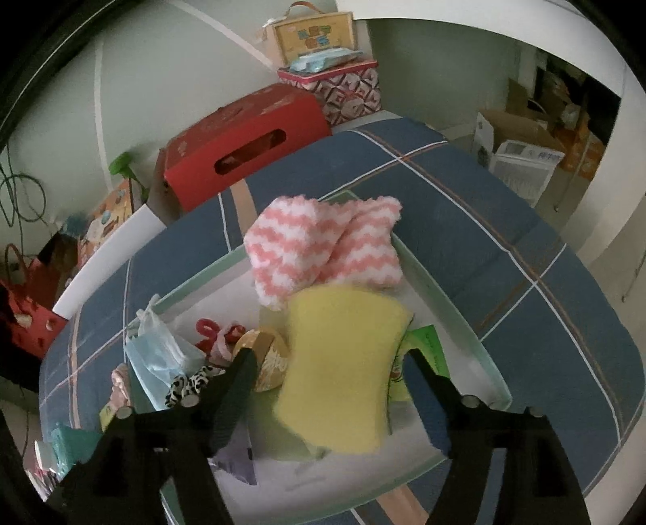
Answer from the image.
the spot at pixel (214, 223) depth (from camera) (centimeters)	31
foreground pick, the spot at pixel (512, 225) vs the spot at pixel (485, 336)	spot at pixel (485, 336)
the spot at pixel (230, 383) camera distance (centimeters)	8
the spot at pixel (364, 185) z-depth (centimeters)	27
